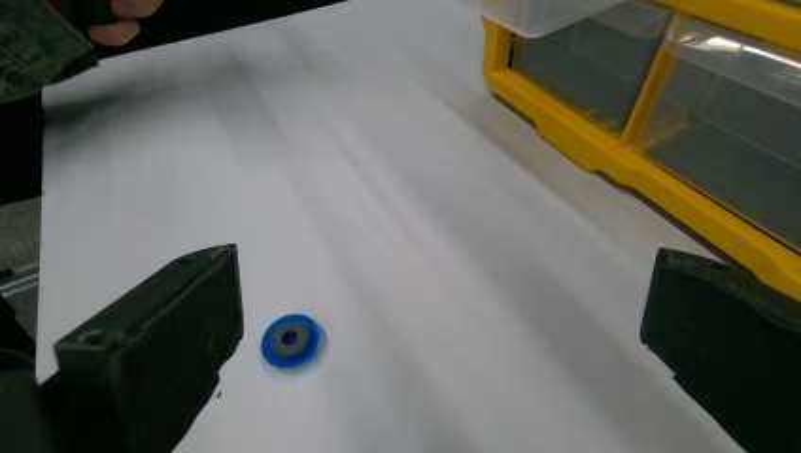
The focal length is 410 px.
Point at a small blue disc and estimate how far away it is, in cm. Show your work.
Location: (289, 340)
Edge pixels: (261, 340), (318, 340)
Size in pixels = 318 − 261 = 57 px
Real size ≈ 2.8 cm
Depth = focal length × real size ÷ size in pixels = 410 × 2.8 ÷ 57 = 20.1 cm
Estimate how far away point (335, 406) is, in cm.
18.7
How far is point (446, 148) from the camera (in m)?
0.309
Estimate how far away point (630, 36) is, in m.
0.234
